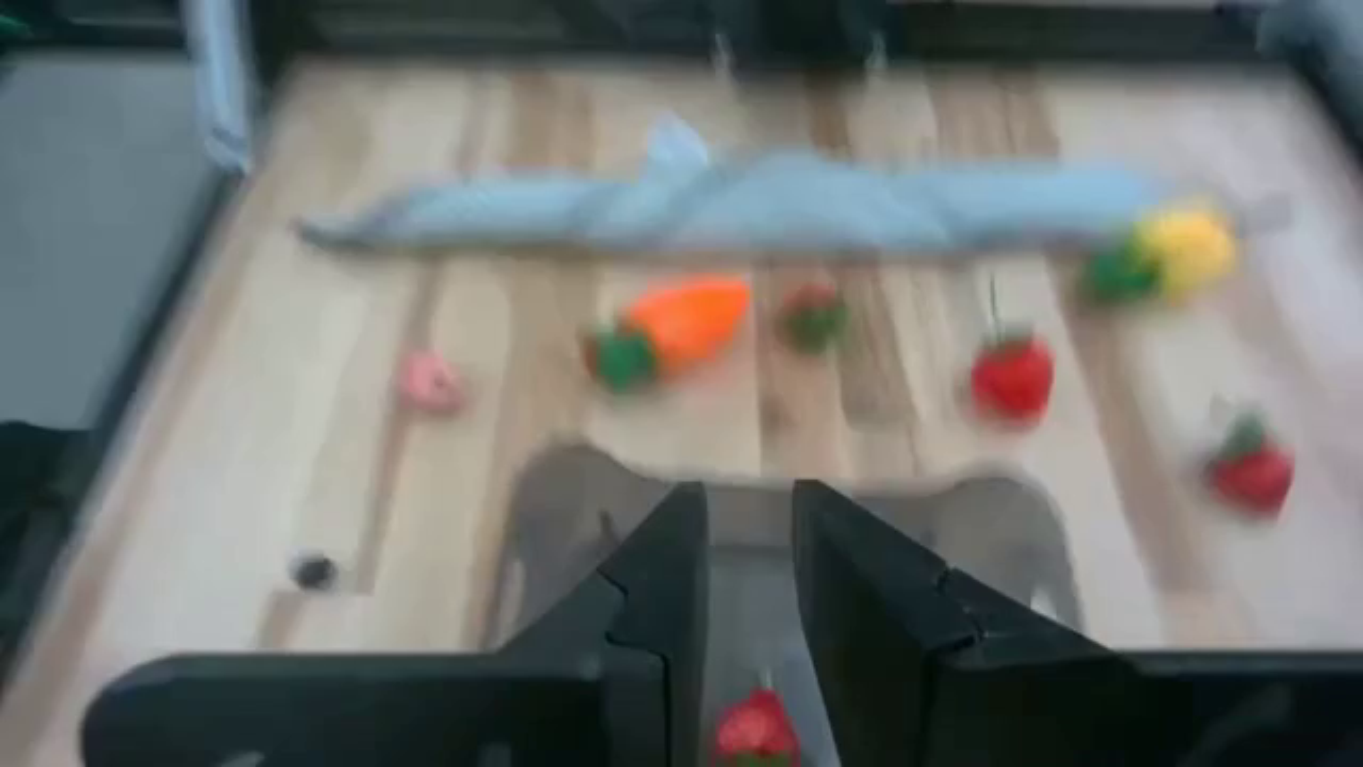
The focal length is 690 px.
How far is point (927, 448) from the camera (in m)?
0.345
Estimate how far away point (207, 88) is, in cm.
42.7
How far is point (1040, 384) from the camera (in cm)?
33.8
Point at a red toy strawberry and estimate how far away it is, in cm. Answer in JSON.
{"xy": [1251, 469], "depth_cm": 31.7}
